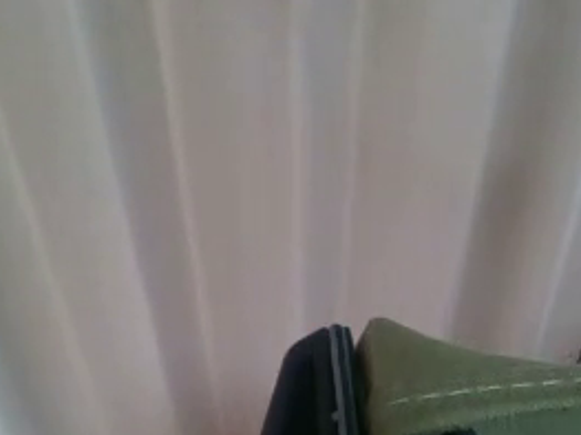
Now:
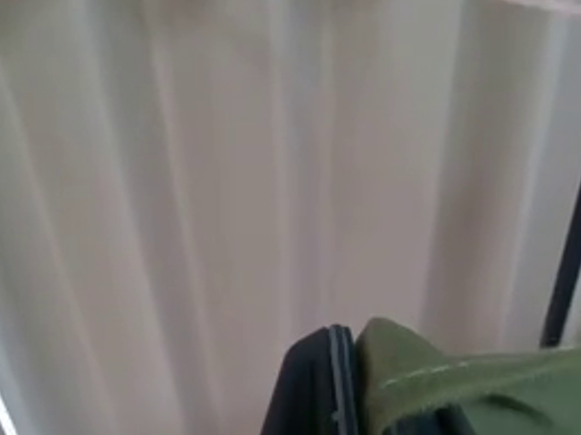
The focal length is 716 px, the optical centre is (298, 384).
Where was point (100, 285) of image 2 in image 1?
[82, 269]
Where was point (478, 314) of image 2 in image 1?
[508, 313]
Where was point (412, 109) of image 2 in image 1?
[449, 77]
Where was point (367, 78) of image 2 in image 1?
[400, 38]
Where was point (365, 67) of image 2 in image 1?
[398, 24]
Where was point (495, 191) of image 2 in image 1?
[538, 176]
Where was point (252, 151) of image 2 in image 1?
[262, 119]
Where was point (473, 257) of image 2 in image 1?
[508, 250]
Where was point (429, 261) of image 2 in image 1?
[459, 253]
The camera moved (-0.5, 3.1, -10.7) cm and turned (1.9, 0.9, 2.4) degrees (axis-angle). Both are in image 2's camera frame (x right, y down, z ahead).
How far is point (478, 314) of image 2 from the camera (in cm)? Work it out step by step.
Match in image 1: (508, 313)
Lens distortion: small
Corrected for the turn = (508, 313) rotated by (-1.9, -0.9, -2.4) degrees = (493, 329)
Parallax in x = 493 - 478 = 15 px
Pixels from centre = 493 - 298 = 195 px
Depth = (focal length · move right - pixels from centre · move ahead) / parallax = (716 · (-0.5) - 195 · (-10.7)) / 15 = (-358 - (-2086.5)) / 15 = 1728.5 / 15 = 115.2 cm
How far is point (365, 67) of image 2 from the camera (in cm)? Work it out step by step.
Match in image 1: (398, 24)
Lens distortion: small
Corrected for the turn = (398, 24) rotated by (-1.9, -0.9, -2.4) degrees = (371, 50)
Parallax in y = 50 - 67 = -17 px
Pixels from centre = 50 - 384 = -334 px
Depth = (focal length · move down - pixels from centre · move ahead) / parallax = (716 · 3.1 - (-334) · (-10.7)) / (-17) = (2219.6 - 3573.8) / (-17) = -1354.2 / (-17) = 79.7 cm
